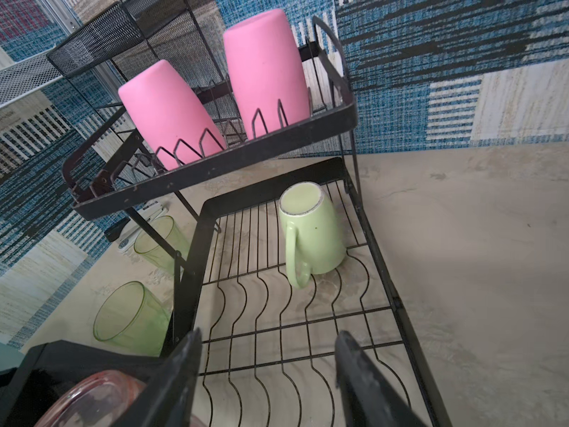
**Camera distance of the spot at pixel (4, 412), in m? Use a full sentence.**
Along the camera's viewing axis, the spot at pixel (4, 412) is 0.116m out.

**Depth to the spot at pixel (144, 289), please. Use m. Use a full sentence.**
Measured from the camera, the spot at pixel (144, 289) is 0.344m away.

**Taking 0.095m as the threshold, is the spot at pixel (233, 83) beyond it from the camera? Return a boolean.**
True

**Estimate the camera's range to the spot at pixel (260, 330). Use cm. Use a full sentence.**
The spot at pixel (260, 330) has a depth from the camera of 33.5cm.

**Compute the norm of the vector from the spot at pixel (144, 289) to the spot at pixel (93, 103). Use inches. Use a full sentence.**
The spot at pixel (144, 289) and the spot at pixel (93, 103) are 23.3in apart.

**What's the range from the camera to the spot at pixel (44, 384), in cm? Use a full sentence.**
Measured from the camera, the spot at pixel (44, 384) is 13.9cm away.

